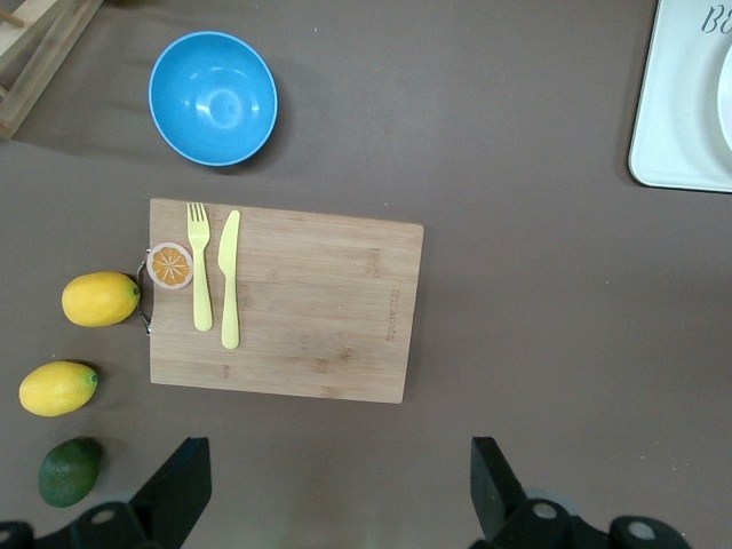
<question>what depth is the spot at pixel (527, 517) at
Answer in a sentence.</question>
<answer>By my estimate, the spot at pixel (527, 517) is 10.2 cm from the camera.</answer>
<question>How far into the scene is the spot at pixel (146, 243), counting from the camera? Answer in a sentence.</question>
<answer>The distance from the camera to the spot at pixel (146, 243) is 54.6 cm.</answer>
<question>So how far away from us is the spot at pixel (634, 436) in this picture? Answer in a sentence.</question>
<answer>The spot at pixel (634, 436) lies at roughly 62.4 cm from the camera.</answer>
<question>Can you tell me which is farther away, the spot at pixel (134, 526) or the spot at pixel (511, 337)? Answer in a sentence.</question>
<answer>Of the two, the spot at pixel (134, 526) and the spot at pixel (511, 337), the farther is the spot at pixel (511, 337).</answer>
<question>Compare the depth of the spot at pixel (174, 476) and the spot at pixel (594, 390). Which is farther? Answer in a sentence.</question>
<answer>Looking at the spot at pixel (174, 476) and the spot at pixel (594, 390), the one further back is the spot at pixel (594, 390).</answer>
